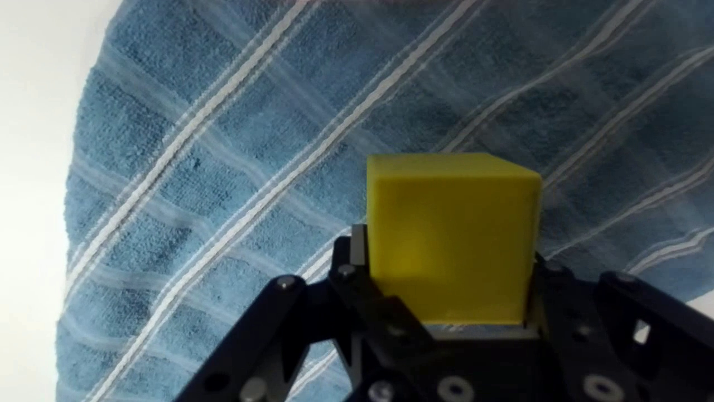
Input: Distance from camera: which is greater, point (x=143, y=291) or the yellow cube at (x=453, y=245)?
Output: Point (x=143, y=291) is the more distant one.
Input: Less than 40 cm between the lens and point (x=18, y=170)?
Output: yes
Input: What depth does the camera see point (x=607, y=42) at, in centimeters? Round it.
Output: Approximately 18 cm.
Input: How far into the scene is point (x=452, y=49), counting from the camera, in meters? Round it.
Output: Roughly 0.19 m.
